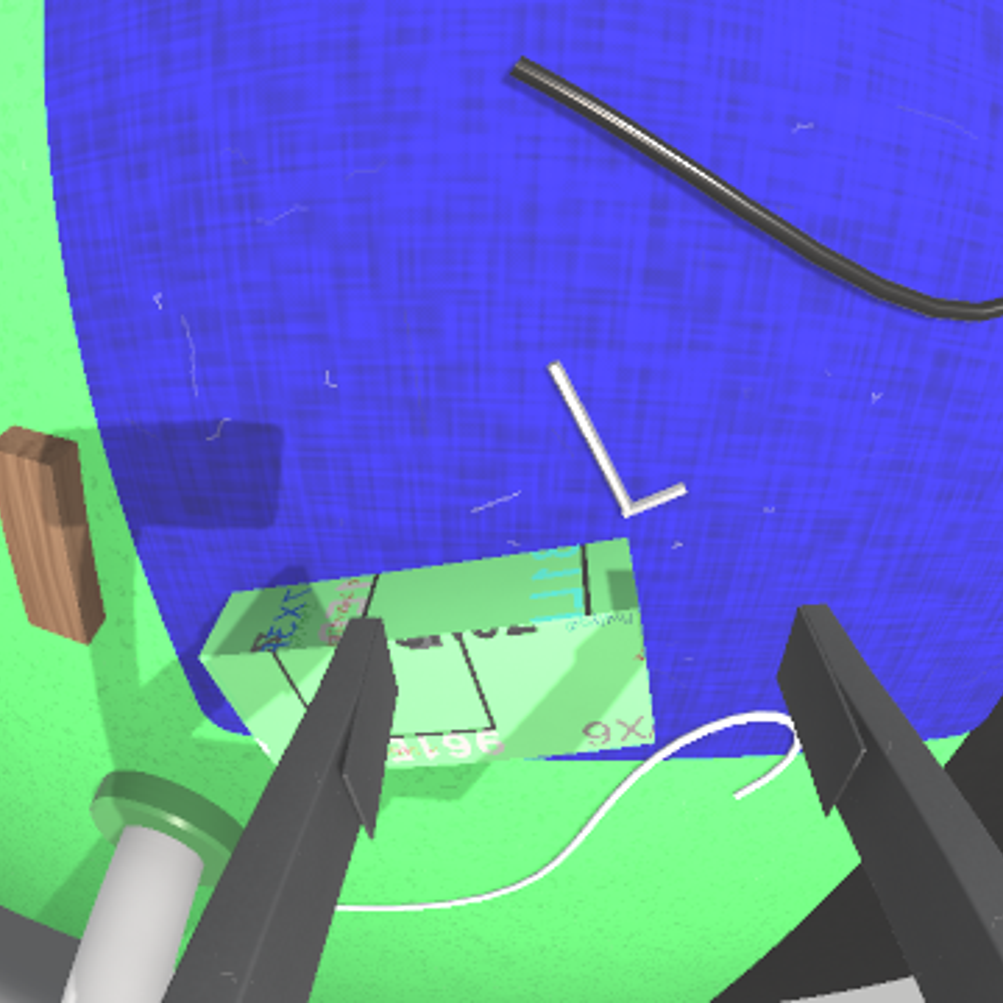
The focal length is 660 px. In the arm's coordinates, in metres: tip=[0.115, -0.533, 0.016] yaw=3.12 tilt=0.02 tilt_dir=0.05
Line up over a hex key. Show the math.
Hex key: at (600, 449)
Where the gripper would land: (577, 459)
Offset right in the image ≈ 0.006 m
Offset up in the image ≈ 0.004 m
Image right, in the arm's axes = (cos(yaw), sin(yaw)) = (cos(3.12), sin(3.12)) = (-1.000, 0.022)
Image up, in the arm's axes = (-sin(yaw), cos(yaw)) = (-0.022, -1.000)
Move = offset right × image right + offset up × image up = 0.006 × (-1.000, 0.022) + 0.004 × (-0.022, -1.000) = (-0.006, -0.004) m
New position = tip + move = (0.115, -0.533) + (-0.006, -0.004) = (0.109, -0.537) m
Distance to move = √((-0.006)² + (-0.004)²) = 0.007 m
Lined up before the move (within 0.02 m)? 0.007 < 0.02, so yes
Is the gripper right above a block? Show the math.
Block: at (48, 530)
Where the gripper would land: (577, 459)
Offset right in the image ≈ -0.165 m
Offset up in the image ≈ -0.013 m
Image right, in the arm's axes = (cos(yaw), sin(yaw)) = (cos(3.12), sin(3.12)) = (-1.000, 0.022)
Image up, in the arm's axes = (-sin(yaw), cos(yaw)) = (-0.022, -1.000)
Move = offset right × image right + offset up × image up = -0.165 × (-1.000, 0.022) + (-0.013) × (-0.022, -1.000) = (0.165, 0.009) m
New position = tip + move = (0.115, -0.533) + (0.165, 0.009) = (0.280, -0.524) m
Distance to move = √(0.165² + 0.009²) = 0.165 m
Lined up (within 0.02 m)? 0.165 ≥ 0.02, so no
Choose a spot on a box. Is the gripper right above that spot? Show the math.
Box: at (458, 656)
Where the gripper would land: (577, 459)
Offset right in the image ≈ -0.031 m
Offset up in the image ≈ -0.041 m
Image right, in the arm's axes = (cos(yaw), sin(yaw)) = (cos(3.12), sin(3.12)) = (-1.000, 0.022)
Image up, in the arm's axes = (-sin(yaw), cos(yaw)) = (-0.022, -1.000)
Move = offset right × image right + offset up × image up = -0.031 × (-1.000, 0.022) + (-0.041) × (-0.022, -1.000) = (0.032, 0.040) m
New position = tip + move = (0.115, -0.533) + (0.032, 0.040) = (0.147, -0.493) m
Distance to move = √(0.032² + 0.040²) = 0.051 m
Lined up (within 0.02 m)? 0.051 ≥ 0.02, so no
